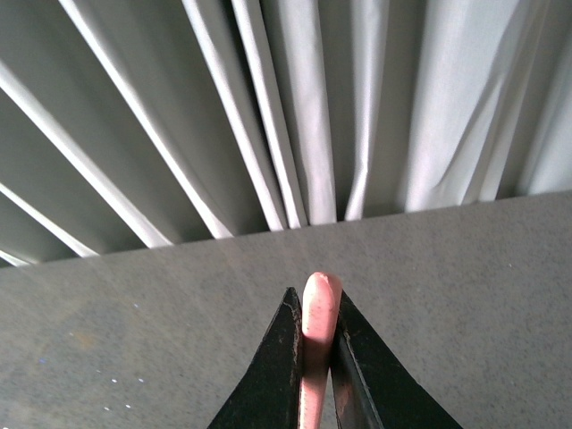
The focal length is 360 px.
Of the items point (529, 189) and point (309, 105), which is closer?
point (309, 105)

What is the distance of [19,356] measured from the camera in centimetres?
54.9

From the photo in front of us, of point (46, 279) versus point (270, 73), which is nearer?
point (270, 73)

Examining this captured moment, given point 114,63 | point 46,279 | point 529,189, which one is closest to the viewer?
point 114,63

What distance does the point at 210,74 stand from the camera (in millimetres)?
429

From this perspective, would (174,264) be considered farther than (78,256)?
No

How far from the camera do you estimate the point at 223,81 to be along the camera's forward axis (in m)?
0.39

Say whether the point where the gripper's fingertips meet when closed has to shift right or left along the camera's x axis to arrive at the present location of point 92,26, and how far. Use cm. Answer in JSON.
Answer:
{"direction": "left", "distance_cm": 19.2}

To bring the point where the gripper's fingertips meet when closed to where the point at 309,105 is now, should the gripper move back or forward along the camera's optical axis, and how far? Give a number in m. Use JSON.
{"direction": "forward", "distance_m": 0.302}

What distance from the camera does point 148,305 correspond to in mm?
557

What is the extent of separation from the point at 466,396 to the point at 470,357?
0.04 m

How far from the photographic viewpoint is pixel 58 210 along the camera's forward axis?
0.57m

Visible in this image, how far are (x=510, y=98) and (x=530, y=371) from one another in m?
0.31

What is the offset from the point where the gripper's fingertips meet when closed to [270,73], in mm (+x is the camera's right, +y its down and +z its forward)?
(-24, -177, 279)

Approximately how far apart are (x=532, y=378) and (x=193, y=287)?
1.485ft

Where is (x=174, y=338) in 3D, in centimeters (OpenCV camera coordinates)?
(-15.9, 17.2, 50.8)

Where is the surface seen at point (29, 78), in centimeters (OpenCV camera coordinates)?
(-28.1, -15.4, 38.6)

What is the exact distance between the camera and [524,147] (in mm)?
500

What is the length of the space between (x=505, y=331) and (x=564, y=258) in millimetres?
136

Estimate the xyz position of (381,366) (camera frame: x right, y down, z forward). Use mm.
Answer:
(19, 29, 69)

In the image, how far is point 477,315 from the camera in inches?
17.13

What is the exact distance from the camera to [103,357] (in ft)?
1.69

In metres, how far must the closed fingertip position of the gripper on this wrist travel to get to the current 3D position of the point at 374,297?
0.41

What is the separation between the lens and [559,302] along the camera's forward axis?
16.68 inches

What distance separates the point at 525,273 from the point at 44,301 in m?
0.75

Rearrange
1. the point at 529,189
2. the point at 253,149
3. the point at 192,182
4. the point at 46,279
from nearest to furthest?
the point at 253,149, the point at 192,182, the point at 529,189, the point at 46,279

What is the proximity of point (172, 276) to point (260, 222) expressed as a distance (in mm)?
171
